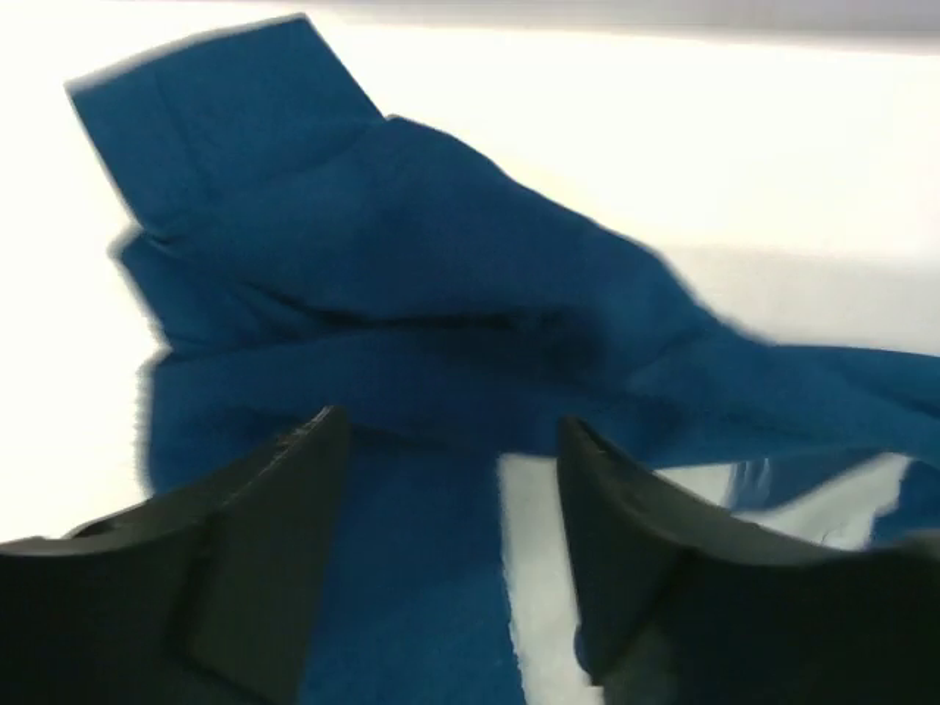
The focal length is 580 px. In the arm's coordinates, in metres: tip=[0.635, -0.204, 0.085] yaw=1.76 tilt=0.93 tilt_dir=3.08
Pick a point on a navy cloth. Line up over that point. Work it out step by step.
Navy cloth: pixel (328, 253)
Going straight down, the gripper lands at: (409, 410)
Gap right in the picture ≈ -0.027 m
Gap up in the picture ≈ 0.050 m
Picture right, in the arm's axes = (cos(yaw), sin(yaw)) = (cos(1.76), sin(1.76)) = (-0.188, 0.982)
Picture up, in the arm's axes = (-sin(yaw), cos(yaw)) = (-0.982, -0.188)
Move = gap right · picture right + gap up · picture up = -0.027 · (-0.188, 0.982) + 0.050 · (-0.982, -0.188) = (-0.044, -0.036) m
Goal = tip + move = (0.635, -0.204) + (-0.044, -0.036) = (0.591, -0.240) m
Distance to move = √((-0.044)² + (-0.036)²) = 0.057 m
Lined up already (within 0.02 m)? 0.057 ≥ 0.02, so no
